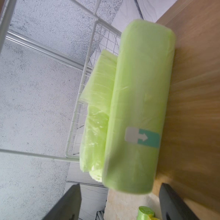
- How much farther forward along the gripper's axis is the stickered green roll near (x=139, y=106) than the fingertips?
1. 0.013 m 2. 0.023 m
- 2
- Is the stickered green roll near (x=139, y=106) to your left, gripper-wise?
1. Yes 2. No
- 2
